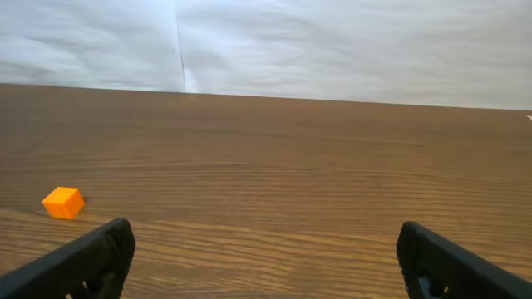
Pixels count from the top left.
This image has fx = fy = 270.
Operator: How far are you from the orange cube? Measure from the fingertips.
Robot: 32 cm.
